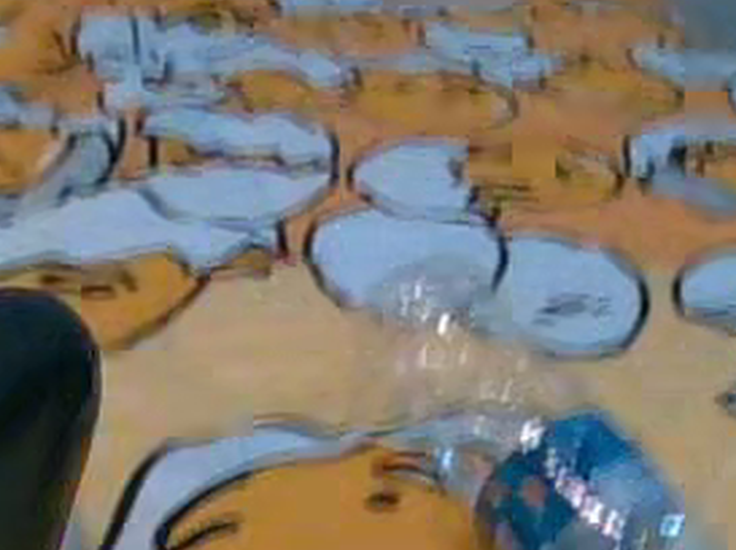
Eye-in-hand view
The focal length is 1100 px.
| further back: the spot at pixel (305, 125) or the spot at pixel (289, 311) | The spot at pixel (305, 125) |
| depth reading for the spot at pixel (117, 241) | 61 cm |
| closest between the spot at pixel (157, 295) and the spot at pixel (583, 249) | The spot at pixel (157, 295) |
| lens-to-spot at pixel (20, 260) distance | 58 cm |
| the spot at pixel (117, 241) to the spot at pixel (394, 297) dist | 16 cm |
| viewer distance to the spot at pixel (394, 297) | 57 cm |
